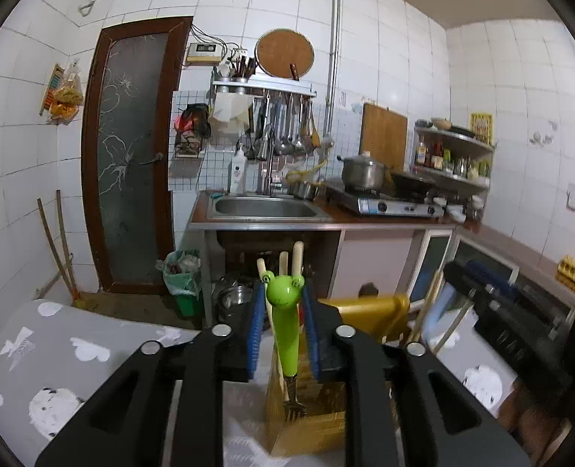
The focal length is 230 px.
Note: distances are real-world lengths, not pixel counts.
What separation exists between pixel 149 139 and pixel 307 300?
55.39 inches

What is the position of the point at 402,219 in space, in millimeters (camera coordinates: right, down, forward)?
(612, -73, 1132)

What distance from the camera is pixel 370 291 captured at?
1.257 meters

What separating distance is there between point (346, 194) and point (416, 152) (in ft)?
3.251

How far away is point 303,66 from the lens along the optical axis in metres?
1.166

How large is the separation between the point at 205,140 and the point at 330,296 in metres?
1.079

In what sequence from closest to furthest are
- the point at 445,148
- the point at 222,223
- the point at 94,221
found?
1. the point at 222,223
2. the point at 94,221
3. the point at 445,148

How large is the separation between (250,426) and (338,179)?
146.1 cm

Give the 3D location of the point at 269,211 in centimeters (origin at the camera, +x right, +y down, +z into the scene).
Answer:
(-7.8, -9.8, 103.4)

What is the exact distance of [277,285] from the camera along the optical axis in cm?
11.6

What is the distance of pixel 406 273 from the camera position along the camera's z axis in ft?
4.251

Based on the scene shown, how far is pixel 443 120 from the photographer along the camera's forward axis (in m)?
1.313

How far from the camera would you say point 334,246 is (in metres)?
1.030

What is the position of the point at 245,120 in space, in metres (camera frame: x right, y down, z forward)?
(-0.216, -0.590, 1.106)

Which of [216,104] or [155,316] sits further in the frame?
[155,316]

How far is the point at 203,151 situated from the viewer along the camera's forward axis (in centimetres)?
121.1

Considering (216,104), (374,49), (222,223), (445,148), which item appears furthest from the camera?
(445,148)

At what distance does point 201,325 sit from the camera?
48.68 inches

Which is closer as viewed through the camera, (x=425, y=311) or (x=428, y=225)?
(x=425, y=311)

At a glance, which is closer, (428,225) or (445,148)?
(428,225)

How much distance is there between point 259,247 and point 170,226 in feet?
2.297

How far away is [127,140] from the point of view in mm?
1059

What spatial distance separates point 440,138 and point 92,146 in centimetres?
247.6
